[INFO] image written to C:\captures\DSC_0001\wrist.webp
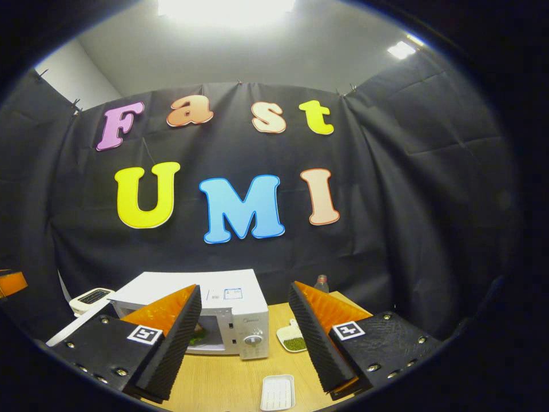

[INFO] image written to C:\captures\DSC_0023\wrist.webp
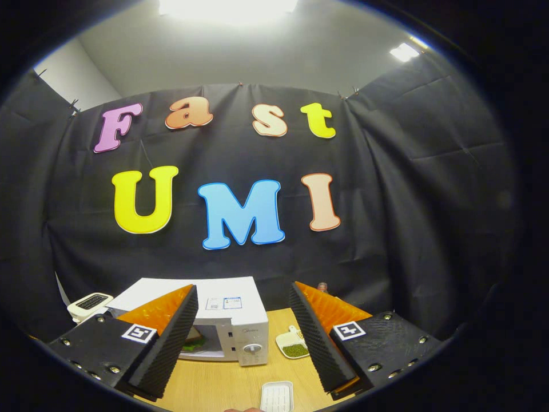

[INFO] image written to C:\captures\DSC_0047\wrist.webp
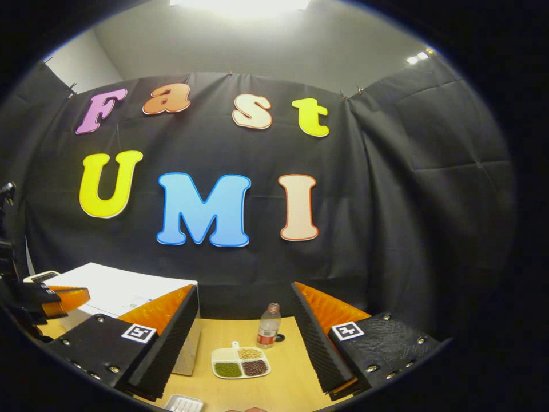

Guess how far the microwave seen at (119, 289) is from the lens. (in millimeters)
around 286 mm
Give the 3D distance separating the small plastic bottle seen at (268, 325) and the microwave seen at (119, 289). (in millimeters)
around 415 mm
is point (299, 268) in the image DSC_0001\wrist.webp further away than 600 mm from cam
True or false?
true
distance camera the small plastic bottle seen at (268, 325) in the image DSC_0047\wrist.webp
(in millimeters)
around 407 mm
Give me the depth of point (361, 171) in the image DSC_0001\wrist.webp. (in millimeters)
around 919 mm
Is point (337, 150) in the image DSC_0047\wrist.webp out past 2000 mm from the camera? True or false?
false
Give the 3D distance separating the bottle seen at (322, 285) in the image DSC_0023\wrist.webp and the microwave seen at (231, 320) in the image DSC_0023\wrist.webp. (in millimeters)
around 344 mm
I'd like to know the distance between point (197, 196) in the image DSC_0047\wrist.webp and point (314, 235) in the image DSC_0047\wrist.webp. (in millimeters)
around 499 mm
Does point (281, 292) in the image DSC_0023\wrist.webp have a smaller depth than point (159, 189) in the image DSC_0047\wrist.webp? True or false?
false
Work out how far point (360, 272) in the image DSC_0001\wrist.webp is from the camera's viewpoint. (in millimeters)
around 830 mm
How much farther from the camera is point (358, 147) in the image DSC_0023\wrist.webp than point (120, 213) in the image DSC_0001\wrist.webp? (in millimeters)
376 mm
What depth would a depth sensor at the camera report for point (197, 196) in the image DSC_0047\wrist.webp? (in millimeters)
around 624 mm
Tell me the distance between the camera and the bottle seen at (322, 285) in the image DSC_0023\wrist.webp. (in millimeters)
around 545 mm
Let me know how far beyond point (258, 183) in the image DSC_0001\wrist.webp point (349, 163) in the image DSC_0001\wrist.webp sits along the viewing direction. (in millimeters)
around 144 mm
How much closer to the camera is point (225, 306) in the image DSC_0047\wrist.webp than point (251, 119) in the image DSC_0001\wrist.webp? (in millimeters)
195 mm
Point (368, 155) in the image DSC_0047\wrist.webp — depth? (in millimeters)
around 807 mm
